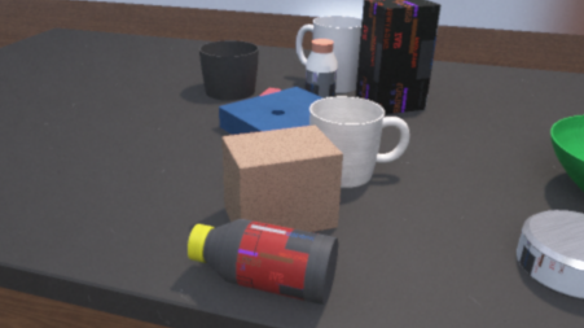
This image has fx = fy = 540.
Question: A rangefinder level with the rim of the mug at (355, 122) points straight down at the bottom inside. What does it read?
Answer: 73mm.

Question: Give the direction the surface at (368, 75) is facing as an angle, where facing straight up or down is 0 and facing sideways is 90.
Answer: 90°.

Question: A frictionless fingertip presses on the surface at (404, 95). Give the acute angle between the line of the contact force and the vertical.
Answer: 90°.

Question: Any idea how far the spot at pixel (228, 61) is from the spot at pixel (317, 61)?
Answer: 129mm.

